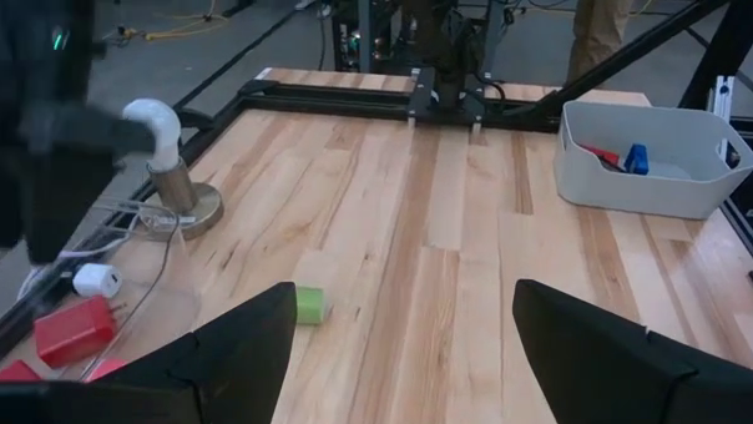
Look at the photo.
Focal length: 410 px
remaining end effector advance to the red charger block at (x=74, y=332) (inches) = 8.2
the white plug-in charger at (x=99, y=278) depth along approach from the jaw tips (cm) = 26.6
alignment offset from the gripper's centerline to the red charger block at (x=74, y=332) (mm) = left: 281 and down: 155
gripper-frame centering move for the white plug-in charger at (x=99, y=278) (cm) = left: 29.0 and down: 13.0
